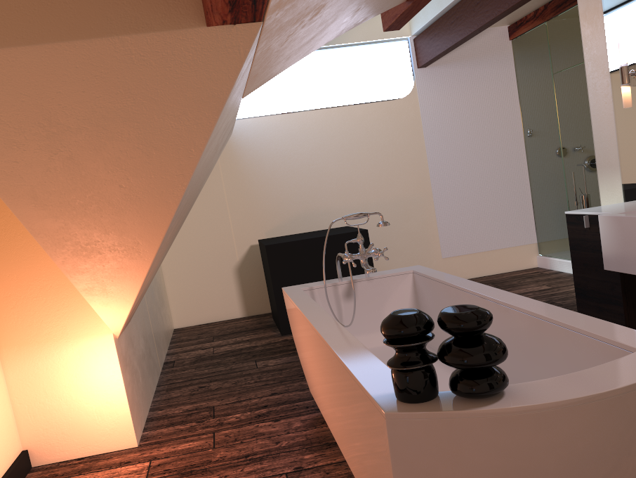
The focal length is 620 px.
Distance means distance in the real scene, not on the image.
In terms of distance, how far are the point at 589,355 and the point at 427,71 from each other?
197 inches

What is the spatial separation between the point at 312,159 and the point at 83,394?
3678 millimetres

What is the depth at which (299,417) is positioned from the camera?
10.7ft

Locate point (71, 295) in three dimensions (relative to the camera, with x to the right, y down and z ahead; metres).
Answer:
(-1.21, 0.28, 3.02)

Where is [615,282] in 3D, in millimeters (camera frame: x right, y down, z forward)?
(1471, 218, 3095)

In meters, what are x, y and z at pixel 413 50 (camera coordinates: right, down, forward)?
(0.96, -1.90, 6.34)

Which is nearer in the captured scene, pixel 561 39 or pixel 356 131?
pixel 561 39

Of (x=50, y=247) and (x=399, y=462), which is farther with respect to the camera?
(x=50, y=247)

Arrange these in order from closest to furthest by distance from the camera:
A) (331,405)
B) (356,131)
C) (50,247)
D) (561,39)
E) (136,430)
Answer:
(50,247) → (331,405) → (136,430) → (561,39) → (356,131)

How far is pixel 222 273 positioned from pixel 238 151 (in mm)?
1200

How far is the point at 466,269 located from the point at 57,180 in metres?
5.31

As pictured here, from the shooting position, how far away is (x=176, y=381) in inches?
167

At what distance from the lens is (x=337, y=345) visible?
2022mm

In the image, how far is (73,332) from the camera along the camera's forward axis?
303cm

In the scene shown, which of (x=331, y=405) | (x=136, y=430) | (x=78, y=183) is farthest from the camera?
(x=136, y=430)

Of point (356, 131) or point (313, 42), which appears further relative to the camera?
point (356, 131)

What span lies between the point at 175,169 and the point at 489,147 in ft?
17.0

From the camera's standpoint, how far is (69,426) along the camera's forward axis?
3.08 meters

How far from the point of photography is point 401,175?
636 centimetres

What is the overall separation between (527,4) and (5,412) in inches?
209

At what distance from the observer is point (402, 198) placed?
6378 millimetres

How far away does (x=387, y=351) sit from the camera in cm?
318

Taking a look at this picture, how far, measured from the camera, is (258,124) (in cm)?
611
